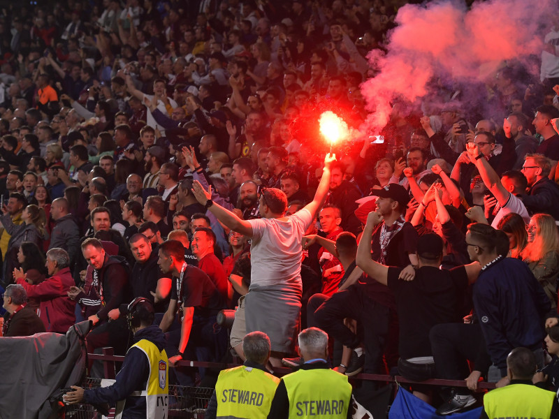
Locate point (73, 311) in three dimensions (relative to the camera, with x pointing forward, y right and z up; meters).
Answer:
(18.56, -2.53, -1.25)

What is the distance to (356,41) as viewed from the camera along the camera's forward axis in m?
26.2

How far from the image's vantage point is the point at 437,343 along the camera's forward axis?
11195 millimetres

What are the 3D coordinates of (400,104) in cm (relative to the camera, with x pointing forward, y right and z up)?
(2070, 166, 144)

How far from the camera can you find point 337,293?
1304cm

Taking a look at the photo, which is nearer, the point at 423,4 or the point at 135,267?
the point at 135,267

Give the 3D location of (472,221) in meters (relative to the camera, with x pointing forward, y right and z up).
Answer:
(16.19, 2.06, -0.12)

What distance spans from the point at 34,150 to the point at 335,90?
11.8 m

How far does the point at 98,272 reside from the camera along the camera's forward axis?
57.7ft

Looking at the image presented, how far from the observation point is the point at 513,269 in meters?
11.0

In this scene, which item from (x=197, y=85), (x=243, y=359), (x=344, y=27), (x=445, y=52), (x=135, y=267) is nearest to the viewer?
(x=243, y=359)

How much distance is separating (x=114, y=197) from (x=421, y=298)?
46.8 ft

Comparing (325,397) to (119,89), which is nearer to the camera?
(325,397)

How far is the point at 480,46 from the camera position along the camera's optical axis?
67.8ft

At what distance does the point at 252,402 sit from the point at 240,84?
1723cm

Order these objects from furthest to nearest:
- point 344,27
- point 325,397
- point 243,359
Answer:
point 344,27
point 243,359
point 325,397

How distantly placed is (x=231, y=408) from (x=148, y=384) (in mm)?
2063

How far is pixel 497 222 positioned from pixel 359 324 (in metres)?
1.73

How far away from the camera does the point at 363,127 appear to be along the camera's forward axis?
2067 centimetres

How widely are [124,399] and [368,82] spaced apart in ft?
33.7

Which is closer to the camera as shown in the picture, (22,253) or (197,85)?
(22,253)

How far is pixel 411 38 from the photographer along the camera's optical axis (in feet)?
70.7

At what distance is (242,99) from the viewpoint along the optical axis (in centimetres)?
2753
